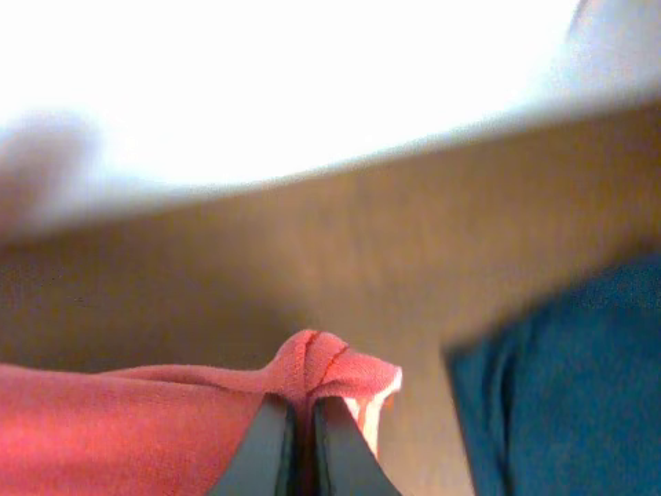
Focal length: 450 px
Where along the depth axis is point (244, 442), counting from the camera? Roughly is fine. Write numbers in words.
Seven centimetres.
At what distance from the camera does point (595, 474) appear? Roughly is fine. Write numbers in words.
Thirty-seven centimetres.
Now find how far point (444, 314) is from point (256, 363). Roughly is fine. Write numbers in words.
Nineteen centimetres.
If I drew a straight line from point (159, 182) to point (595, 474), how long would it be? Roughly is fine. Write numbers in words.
Forty-eight centimetres.
